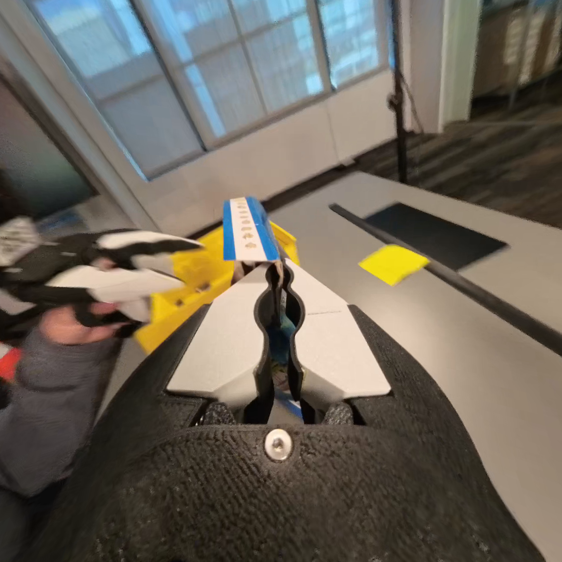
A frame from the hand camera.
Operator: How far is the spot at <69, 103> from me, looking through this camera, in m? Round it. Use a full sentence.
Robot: The distance from the camera to the spot at <69, 103> is 2.05 metres.
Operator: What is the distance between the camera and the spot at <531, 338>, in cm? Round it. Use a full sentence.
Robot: The camera is separated from the spot at <531, 338> by 25 centimetres.
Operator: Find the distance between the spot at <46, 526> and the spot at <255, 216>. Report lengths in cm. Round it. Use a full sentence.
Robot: From the spot at <46, 526> to the spot at <255, 216> it is 13 centimetres.
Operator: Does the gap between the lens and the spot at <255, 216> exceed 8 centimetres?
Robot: Yes
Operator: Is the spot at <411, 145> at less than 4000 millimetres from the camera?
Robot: Yes
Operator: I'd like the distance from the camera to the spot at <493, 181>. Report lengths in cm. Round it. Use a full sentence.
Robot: The camera sees the spot at <493, 181> at a depth of 162 centimetres.
